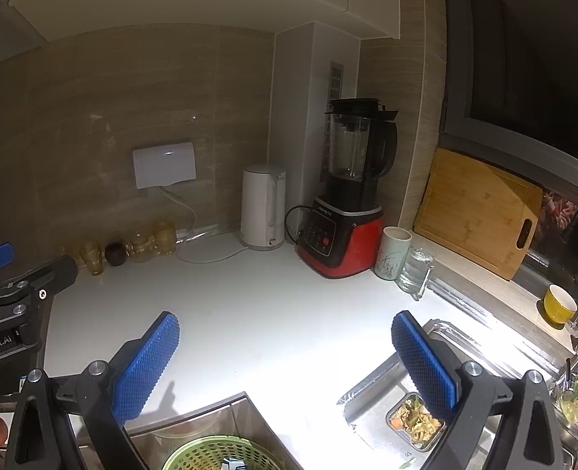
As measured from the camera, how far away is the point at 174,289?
0.616 m

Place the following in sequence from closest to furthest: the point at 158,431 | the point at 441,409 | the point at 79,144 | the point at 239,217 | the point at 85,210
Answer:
the point at 441,409 < the point at 158,431 < the point at 79,144 < the point at 85,210 < the point at 239,217

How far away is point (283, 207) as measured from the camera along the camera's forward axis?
2.606ft

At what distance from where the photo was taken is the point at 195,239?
33.70 inches

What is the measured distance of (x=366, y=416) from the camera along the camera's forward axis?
509 millimetres

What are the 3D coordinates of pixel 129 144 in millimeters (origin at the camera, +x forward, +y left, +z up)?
(610, 457, 263)

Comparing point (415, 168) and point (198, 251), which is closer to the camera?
point (415, 168)

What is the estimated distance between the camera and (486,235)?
2.028 feet

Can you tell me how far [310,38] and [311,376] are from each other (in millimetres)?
848

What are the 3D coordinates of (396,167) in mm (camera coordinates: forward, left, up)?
(714, -322, 204)

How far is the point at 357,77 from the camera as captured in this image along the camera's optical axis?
72.8cm

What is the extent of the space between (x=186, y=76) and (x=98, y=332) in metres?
0.727

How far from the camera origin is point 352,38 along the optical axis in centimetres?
64.7

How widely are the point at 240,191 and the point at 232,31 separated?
568mm

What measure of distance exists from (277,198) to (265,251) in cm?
17.6

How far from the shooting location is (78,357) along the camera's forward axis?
1.195 feet

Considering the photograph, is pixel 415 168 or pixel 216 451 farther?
pixel 415 168

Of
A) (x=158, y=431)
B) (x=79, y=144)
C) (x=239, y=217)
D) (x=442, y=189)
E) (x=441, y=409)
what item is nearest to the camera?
(x=441, y=409)

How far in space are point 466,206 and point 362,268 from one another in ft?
1.287

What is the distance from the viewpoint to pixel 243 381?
40.8cm

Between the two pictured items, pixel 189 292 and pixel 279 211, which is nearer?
pixel 189 292

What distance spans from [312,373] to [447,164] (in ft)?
2.361

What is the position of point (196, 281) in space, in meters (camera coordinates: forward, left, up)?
(0.656, 0.248, -0.125)
